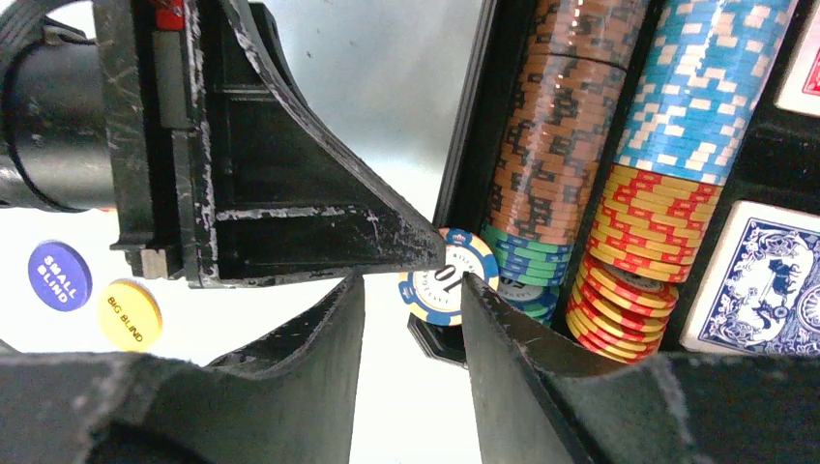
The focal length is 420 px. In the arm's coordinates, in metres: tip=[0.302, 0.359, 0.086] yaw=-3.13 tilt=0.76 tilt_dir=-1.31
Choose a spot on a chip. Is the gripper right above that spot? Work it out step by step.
Chip: pixel (431, 287)
Going straight down, the gripper lands at: (443, 245)
Error right in the picture ~ 0.004 m
Error up in the picture ~ -0.007 m
Picture right, in the arm's axes = (cos(yaw), sin(yaw)) = (cos(-3.13), sin(-3.13)) = (-1.000, -0.012)
Picture up, in the arm's axes = (-sin(yaw), cos(yaw)) = (0.012, -1.000)
Move = error right * picture right + error up * picture up = 0.004 * (-1.000, -0.012) + (-0.007) * (0.012, -1.000) = (-0.004, 0.007) m
New position = tip + move = (0.302, 0.359) + (-0.004, 0.007) = (0.298, 0.366) m
Distance to move = sqrt((-0.004)**2 + 0.007**2) = 0.008 m
Lined up (within 0.02 m)? 0.008 < 0.02, so yes
